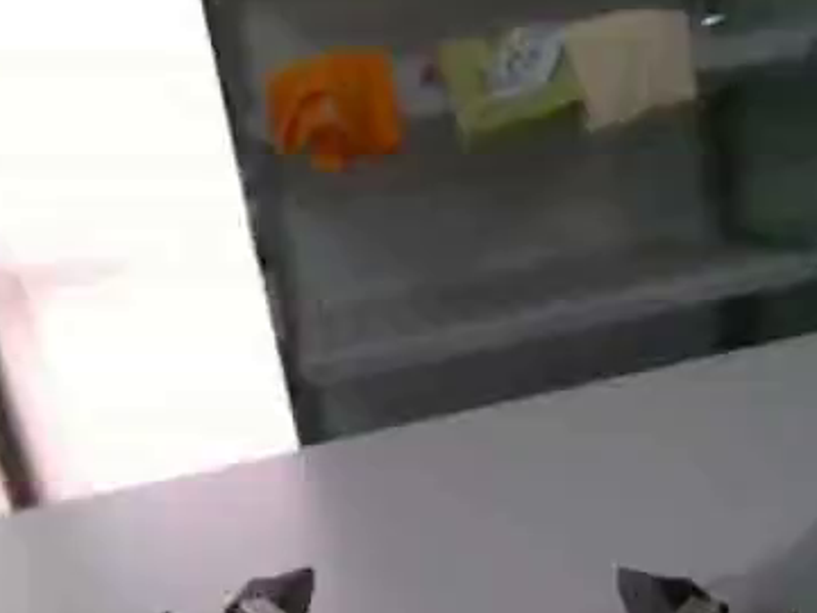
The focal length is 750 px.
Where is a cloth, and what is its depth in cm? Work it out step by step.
Position in the image: (332, 94)
Edges: (268, 122), (396, 100)
Apparent size = √((396 - 268)² + (122 - 100)²) = 130 px
Real size ≈ 18.2 cm
Depth = focal length · real size / apparent size = 750 · 18.2 / 130 = 105.0 cm
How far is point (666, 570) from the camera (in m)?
0.367
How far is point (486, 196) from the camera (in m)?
1.485
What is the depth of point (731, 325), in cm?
161.8
